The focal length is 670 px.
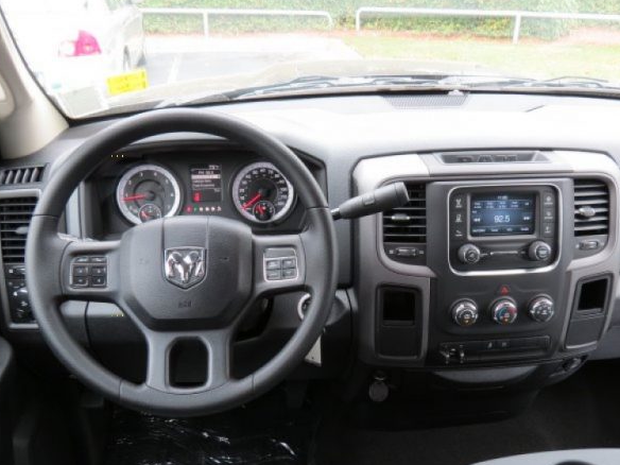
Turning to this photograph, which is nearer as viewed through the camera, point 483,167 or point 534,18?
point 483,167

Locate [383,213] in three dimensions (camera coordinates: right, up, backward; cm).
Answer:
(20, 5, -184)

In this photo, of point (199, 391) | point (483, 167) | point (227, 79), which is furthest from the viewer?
point (227, 79)

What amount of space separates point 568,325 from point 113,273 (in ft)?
4.38

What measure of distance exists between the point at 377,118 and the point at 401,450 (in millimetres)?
1345

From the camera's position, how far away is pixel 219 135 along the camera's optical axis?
1.50 m

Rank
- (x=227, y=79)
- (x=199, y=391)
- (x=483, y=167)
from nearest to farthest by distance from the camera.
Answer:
(x=199, y=391) → (x=483, y=167) → (x=227, y=79)

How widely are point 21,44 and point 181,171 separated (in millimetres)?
563

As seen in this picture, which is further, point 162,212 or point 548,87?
point 548,87

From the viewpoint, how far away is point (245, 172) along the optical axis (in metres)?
1.92

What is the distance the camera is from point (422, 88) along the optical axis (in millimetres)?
2295

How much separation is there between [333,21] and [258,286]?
3.35 ft

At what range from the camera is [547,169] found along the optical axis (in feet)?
6.13

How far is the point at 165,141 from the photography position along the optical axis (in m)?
1.87

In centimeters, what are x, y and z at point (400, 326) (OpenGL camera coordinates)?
(26, -27, -194)

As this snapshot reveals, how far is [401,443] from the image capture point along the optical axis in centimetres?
264

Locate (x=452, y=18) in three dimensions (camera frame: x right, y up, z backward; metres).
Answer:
(0.47, 0.70, -2.22)

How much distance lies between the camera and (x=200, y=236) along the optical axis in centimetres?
152

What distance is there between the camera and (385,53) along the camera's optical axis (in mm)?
2320

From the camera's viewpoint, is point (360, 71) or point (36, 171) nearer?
point (36, 171)

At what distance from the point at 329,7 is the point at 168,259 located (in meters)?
1.06

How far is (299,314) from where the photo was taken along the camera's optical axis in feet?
6.24

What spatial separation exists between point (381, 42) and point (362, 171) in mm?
614
